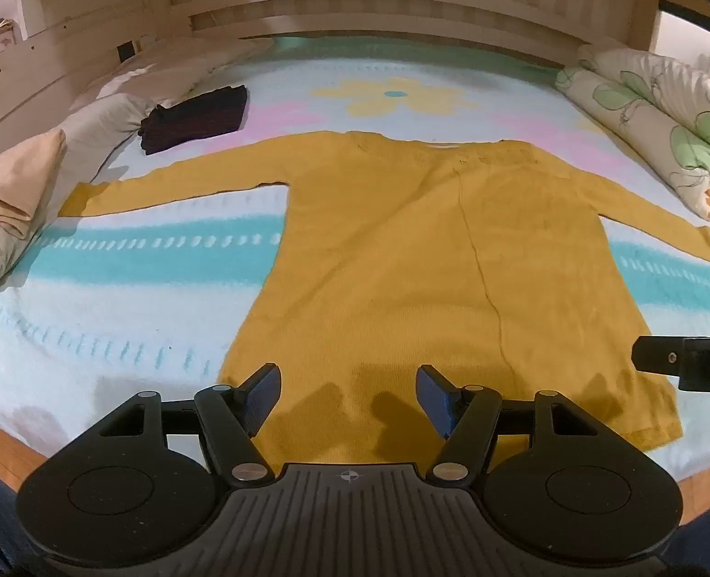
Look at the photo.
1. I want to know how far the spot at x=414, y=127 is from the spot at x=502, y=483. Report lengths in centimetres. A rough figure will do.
56 centimetres
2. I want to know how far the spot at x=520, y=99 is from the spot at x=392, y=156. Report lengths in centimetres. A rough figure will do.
52 centimetres
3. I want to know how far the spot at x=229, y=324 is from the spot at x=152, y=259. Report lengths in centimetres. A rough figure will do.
14 centimetres
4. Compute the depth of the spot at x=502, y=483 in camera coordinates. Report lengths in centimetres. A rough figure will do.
6 centimetres
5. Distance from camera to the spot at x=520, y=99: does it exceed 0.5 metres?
Yes
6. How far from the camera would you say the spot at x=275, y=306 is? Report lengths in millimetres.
273 millimetres
